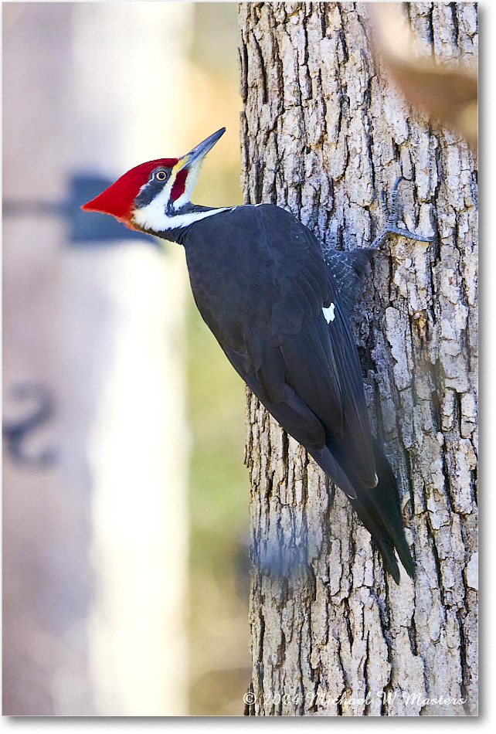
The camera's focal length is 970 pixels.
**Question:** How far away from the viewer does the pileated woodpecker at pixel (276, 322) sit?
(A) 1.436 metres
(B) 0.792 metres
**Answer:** (B) 0.792 metres

